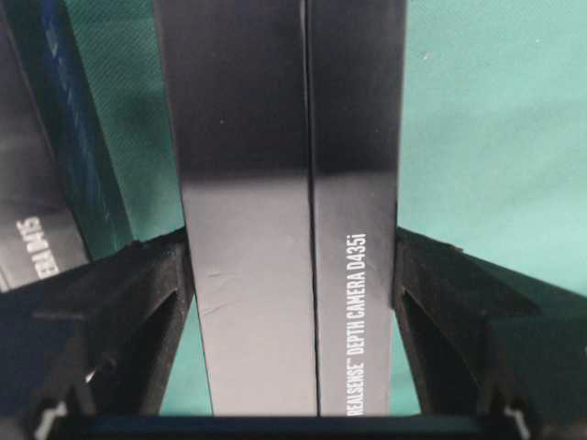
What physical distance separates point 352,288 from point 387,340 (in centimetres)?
2.0

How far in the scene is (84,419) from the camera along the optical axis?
0.301 feet

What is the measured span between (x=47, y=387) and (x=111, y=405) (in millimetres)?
41

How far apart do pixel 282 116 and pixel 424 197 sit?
6.15 inches

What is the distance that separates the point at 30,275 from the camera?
0.136 meters

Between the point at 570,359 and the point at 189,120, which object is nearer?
the point at 570,359

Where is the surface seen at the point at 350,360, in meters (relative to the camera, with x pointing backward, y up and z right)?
(-0.159, -0.039, 0.018)

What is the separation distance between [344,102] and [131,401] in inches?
3.11

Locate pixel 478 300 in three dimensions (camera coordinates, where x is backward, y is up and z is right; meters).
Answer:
(-0.102, -0.015, 0.034)

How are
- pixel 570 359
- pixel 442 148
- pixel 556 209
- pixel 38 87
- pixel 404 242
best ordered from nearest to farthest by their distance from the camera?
1. pixel 570 359
2. pixel 38 87
3. pixel 404 242
4. pixel 442 148
5. pixel 556 209

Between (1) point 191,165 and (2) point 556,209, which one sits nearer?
(1) point 191,165

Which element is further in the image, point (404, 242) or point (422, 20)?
point (422, 20)

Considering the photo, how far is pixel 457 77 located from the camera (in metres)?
0.242

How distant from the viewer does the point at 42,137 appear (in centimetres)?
12.0

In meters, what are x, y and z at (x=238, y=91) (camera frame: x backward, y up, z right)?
(-0.126, 0.027, -0.010)

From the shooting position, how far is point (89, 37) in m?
0.198

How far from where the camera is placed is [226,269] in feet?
0.475

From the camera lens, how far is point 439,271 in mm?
119

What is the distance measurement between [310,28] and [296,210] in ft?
0.137

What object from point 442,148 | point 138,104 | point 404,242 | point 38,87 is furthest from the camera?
point 442,148

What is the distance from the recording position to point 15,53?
0.112 m

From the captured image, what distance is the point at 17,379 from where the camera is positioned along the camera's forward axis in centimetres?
8.5

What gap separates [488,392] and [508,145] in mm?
191
